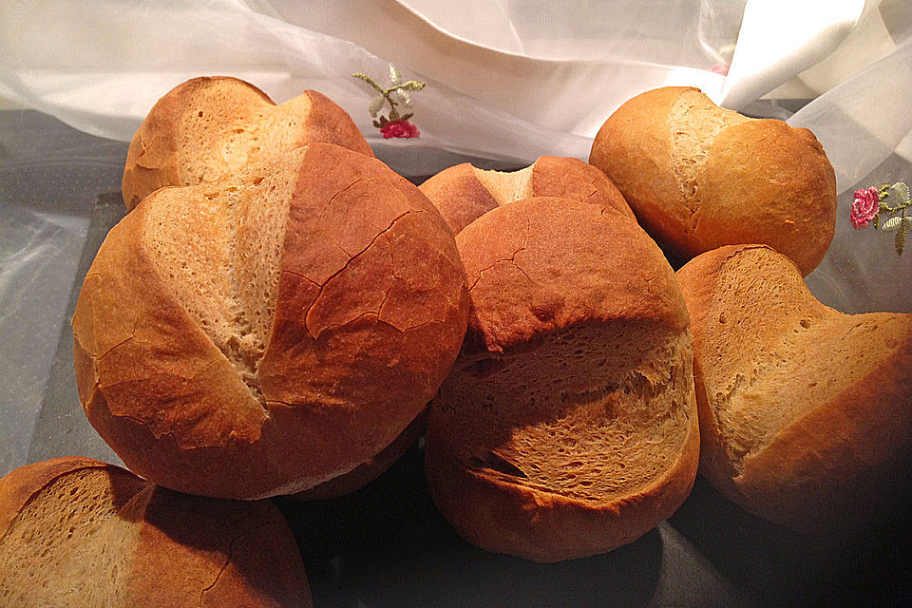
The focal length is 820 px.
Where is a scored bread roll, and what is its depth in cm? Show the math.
Position in the image: (270, 323)
Edge pixels: (85, 408), (452, 240)
Size in the image = √((452 − 85)² + (408 − 240)²) = 404 px
Actual size ≈ 10.5 cm
Distance = focal length × actual size / size in the image = 820 × 10.5 / 404 = 21.3 cm
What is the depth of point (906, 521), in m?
0.201
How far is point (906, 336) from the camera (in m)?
0.231
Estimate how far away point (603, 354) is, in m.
0.242
